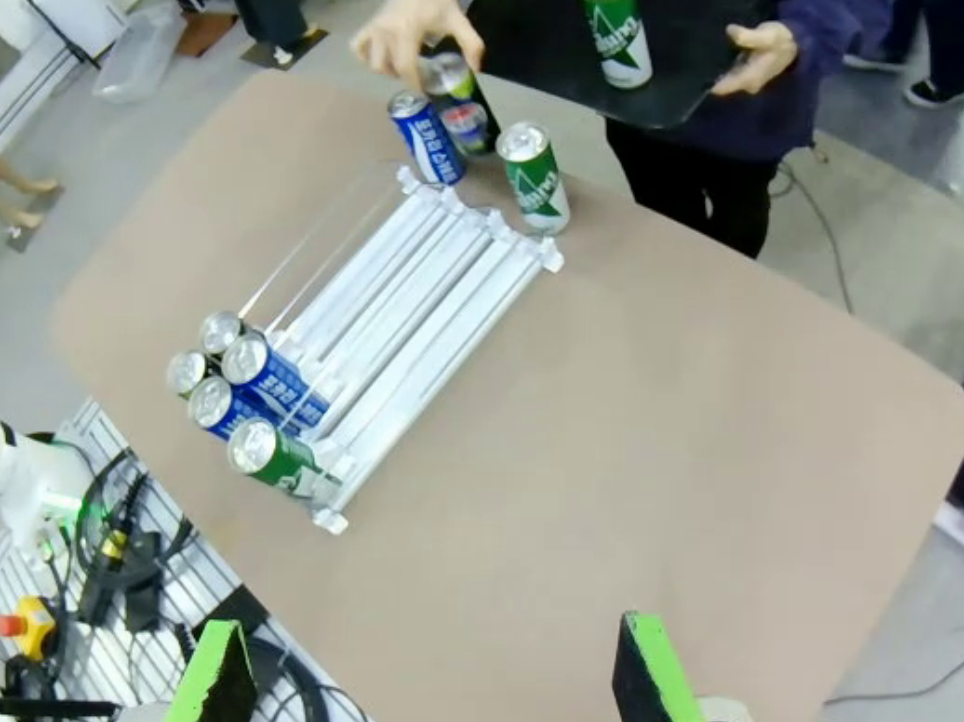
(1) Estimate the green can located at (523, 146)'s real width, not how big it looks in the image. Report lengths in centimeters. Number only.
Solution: 4.8
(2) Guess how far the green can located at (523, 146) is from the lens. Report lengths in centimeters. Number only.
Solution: 62.4
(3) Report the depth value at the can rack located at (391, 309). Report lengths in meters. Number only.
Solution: 0.758
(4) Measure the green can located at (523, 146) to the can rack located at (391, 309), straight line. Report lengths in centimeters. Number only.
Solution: 23.9
